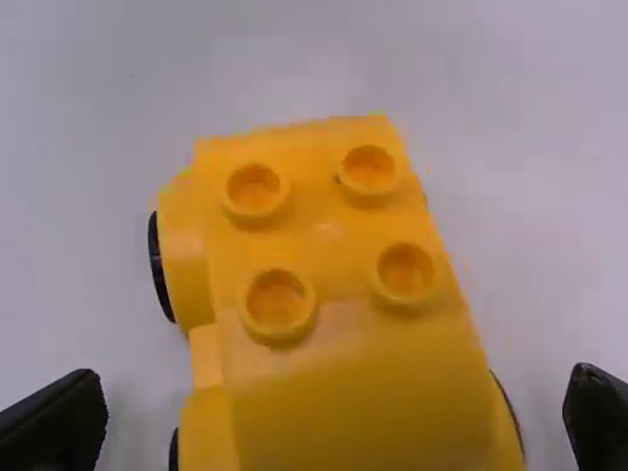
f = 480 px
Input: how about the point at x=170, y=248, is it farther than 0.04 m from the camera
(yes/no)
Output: Yes.
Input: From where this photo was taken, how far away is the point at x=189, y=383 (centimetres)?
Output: 11.3 cm.
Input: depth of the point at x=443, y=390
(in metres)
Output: 0.061 m.
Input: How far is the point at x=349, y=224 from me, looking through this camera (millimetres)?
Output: 69 mm.
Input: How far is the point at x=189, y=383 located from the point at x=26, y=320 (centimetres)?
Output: 4.4 cm.
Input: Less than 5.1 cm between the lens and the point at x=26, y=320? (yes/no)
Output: No.
